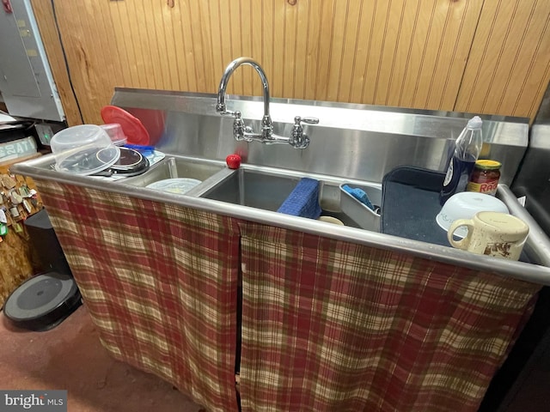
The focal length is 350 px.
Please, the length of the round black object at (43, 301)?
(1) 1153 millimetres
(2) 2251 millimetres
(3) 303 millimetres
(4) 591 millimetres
(3) 303 millimetres
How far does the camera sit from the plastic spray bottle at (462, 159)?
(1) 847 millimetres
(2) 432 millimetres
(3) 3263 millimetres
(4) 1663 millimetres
(1) 847 millimetres
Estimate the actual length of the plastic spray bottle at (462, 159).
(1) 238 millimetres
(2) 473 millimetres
(1) 238 millimetres
